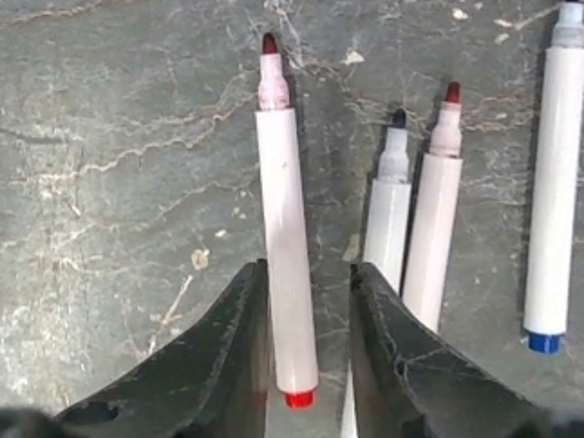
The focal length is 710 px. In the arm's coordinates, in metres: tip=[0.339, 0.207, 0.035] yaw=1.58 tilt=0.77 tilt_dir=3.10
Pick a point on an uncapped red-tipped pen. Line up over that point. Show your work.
Uncapped red-tipped pen: at (282, 205)
Spot straight below the gripper: (306, 270)
Offset right in the picture ≈ -0.006 m
Offset up in the picture ≈ 0.016 m
Picture right, in the arm's axes = (cos(yaw), sin(yaw)) = (cos(1.58), sin(1.58)) = (-0.009, 1.000)
Picture up, in the arm's axes = (-sin(yaw), cos(yaw)) = (-1.000, -0.009)
Move = offset right × picture right + offset up × picture up = -0.006 × (-0.009, 1.000) + 0.016 × (-1.000, -0.009) = (-0.016, -0.006) m
Goal = tip + move = (0.339, 0.207) + (-0.016, -0.006) = (0.323, 0.201) m
Distance to move = √((-0.016)² + (-0.006)²) = 0.017 m
Already lined up (within 0.02 m)? 0.017 < 0.02, so yes
